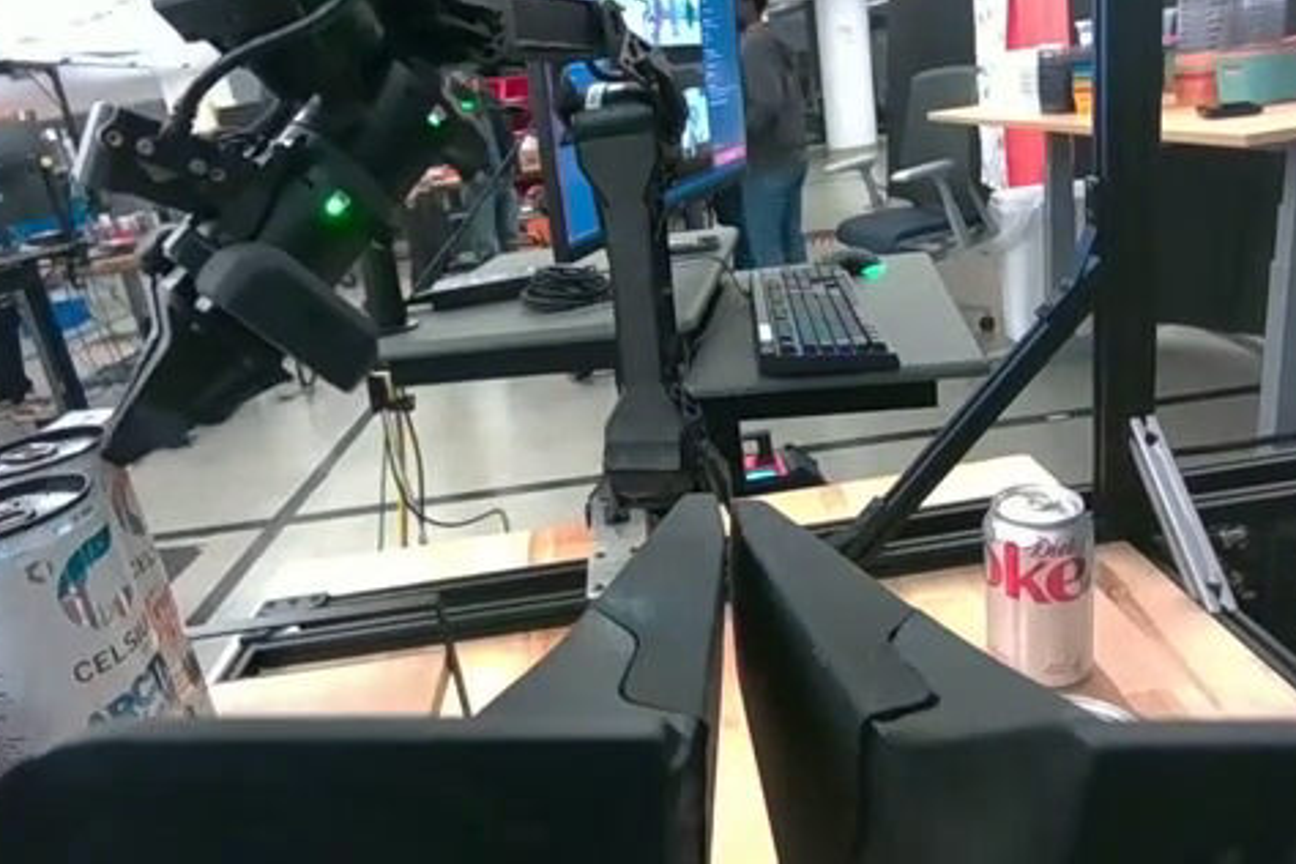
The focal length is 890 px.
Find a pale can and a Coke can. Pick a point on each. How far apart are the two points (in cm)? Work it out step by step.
Pale can: at (64, 452), depth ≈ 33.8 cm
Coke can: at (1034, 523), depth ≈ 54.9 cm
Offset in the image plane ≈ 47.0 cm
Depth offset = 54.9 − 33.8 = 21.1 cm
Total distance = √(offset in the image plane² + depth offset²) = √(47.0² + 21.1²) = 51.5 cm
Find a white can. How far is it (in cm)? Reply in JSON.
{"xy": [20, 559], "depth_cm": 28.0}
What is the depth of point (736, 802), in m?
0.52
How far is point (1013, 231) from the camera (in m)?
3.46
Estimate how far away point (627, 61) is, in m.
0.59
